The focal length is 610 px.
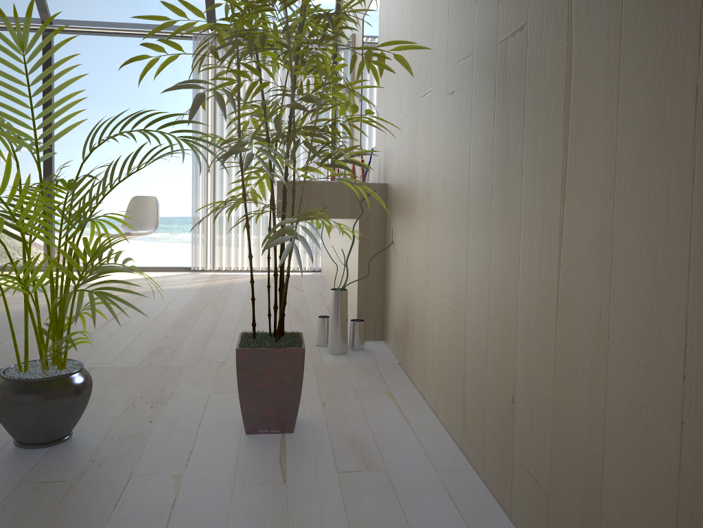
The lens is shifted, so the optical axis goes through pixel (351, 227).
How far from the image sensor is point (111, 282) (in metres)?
1.67

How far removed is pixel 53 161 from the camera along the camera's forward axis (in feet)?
17.2

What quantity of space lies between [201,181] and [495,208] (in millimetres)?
4165

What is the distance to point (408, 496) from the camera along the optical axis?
1455 mm

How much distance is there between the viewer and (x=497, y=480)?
4.75ft

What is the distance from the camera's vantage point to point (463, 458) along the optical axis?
167cm

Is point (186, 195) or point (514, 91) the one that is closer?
point (514, 91)

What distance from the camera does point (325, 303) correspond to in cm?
399

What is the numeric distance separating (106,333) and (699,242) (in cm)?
285

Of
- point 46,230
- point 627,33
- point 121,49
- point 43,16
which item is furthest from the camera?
point 121,49

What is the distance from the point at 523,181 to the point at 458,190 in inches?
18.8

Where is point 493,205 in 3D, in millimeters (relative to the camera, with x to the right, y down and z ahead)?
(351, -53, 1497)

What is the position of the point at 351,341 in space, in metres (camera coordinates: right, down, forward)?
(0.00, 0.52, 2.80)

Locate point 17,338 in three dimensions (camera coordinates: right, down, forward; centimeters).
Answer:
(-159, 53, 290)

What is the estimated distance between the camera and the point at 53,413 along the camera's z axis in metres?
1.63

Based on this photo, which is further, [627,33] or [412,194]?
[412,194]

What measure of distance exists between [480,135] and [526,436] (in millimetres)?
751

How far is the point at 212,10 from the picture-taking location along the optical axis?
5.17m

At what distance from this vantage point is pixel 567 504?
3.62 ft

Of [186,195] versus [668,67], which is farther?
[186,195]

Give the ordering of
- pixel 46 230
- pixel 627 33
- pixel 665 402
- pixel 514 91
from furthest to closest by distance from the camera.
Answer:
pixel 46 230 → pixel 514 91 → pixel 627 33 → pixel 665 402

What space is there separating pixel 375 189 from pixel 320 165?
45.3 inches

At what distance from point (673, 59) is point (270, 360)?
1.31 metres
